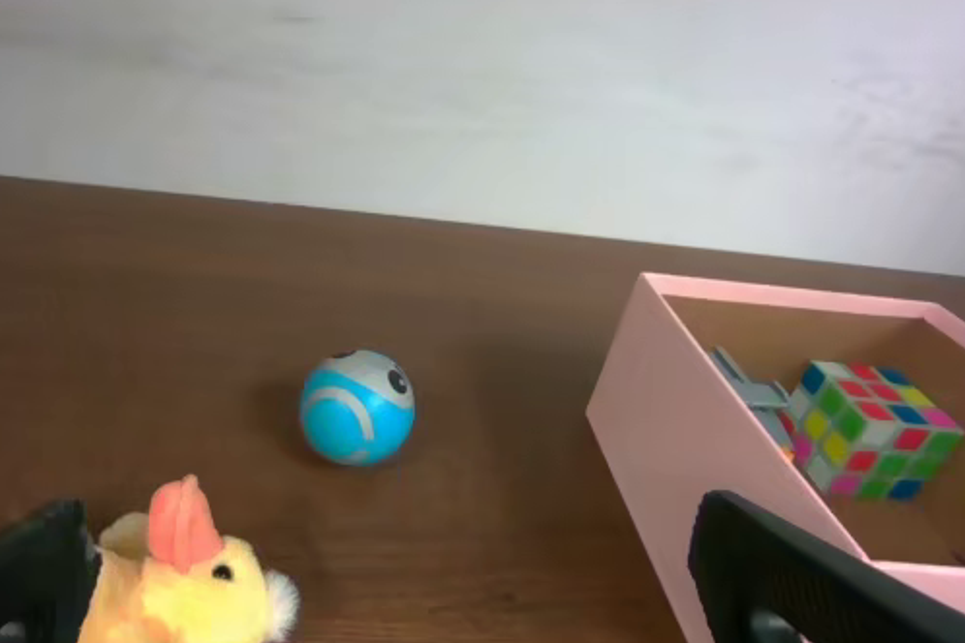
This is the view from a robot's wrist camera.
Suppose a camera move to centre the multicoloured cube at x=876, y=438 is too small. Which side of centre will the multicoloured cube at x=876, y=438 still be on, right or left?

right

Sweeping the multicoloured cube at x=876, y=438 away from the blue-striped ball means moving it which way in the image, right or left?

right

